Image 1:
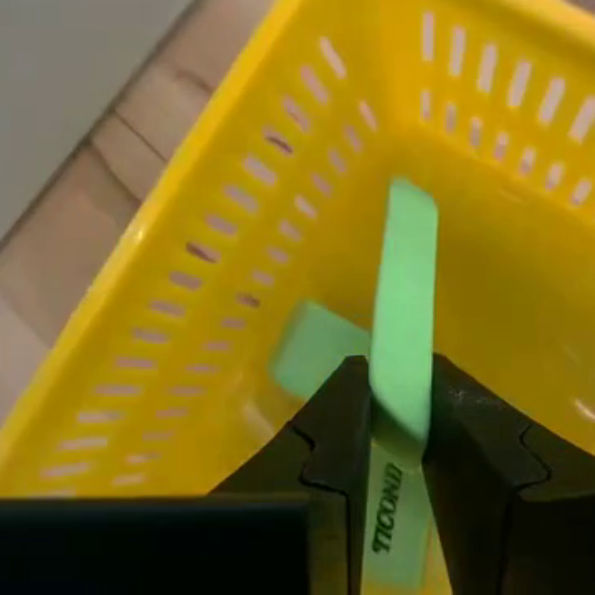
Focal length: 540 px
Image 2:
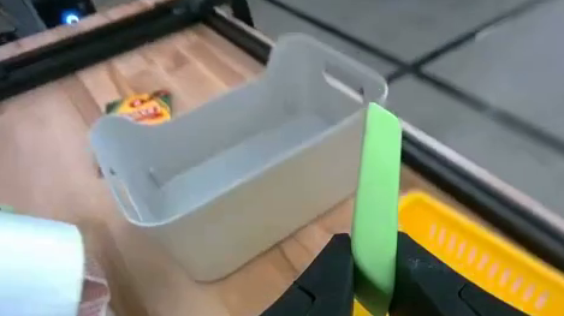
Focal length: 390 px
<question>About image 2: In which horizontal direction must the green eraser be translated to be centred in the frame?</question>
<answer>left</answer>
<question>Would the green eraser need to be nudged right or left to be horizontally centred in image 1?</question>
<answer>left</answer>
